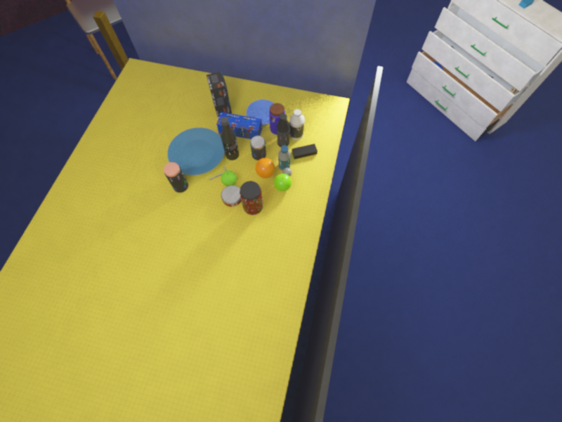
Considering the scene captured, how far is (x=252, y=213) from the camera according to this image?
4.432ft

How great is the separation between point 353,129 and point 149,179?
1760mm

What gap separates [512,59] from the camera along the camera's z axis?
7.019ft

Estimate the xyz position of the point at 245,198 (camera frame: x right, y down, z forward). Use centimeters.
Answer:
(-13.0, -4.5, 125.0)

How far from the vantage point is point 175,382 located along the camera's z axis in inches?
44.06

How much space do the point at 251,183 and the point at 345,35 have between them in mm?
754

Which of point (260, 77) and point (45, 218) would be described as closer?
point (45, 218)

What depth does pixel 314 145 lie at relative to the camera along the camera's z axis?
4.871 feet

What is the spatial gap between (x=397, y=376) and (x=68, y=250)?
5.928ft

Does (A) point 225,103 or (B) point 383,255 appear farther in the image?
(B) point 383,255

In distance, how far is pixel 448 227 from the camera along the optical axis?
234.1 centimetres

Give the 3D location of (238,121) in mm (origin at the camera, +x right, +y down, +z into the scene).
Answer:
(-185, -390, 1486)

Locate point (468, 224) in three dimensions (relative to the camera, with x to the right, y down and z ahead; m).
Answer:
(1.290, 0.094, 2.349)

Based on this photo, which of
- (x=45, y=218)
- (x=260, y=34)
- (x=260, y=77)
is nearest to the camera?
(x=45, y=218)

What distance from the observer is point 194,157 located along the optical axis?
4.869 ft

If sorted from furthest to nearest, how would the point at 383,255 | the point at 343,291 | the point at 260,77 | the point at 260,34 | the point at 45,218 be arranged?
the point at 383,255 → the point at 260,77 → the point at 260,34 → the point at 45,218 → the point at 343,291

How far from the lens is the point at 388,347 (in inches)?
79.50

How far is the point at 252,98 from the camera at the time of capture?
1.629 metres

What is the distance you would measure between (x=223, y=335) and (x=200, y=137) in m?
0.850

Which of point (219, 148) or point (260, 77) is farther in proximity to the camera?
point (260, 77)

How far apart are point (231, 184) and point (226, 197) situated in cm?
6.5

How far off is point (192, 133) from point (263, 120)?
323 millimetres

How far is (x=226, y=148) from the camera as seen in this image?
1403 millimetres
